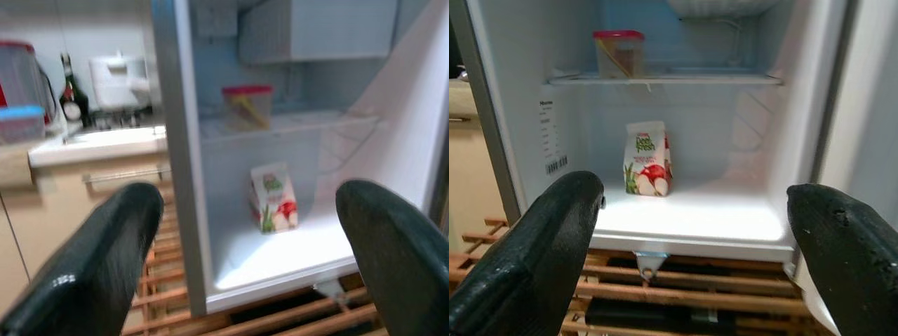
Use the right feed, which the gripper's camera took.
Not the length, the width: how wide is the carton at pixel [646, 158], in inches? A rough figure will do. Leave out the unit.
3

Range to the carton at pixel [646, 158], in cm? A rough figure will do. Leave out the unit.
45

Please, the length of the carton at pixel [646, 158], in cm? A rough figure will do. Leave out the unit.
12

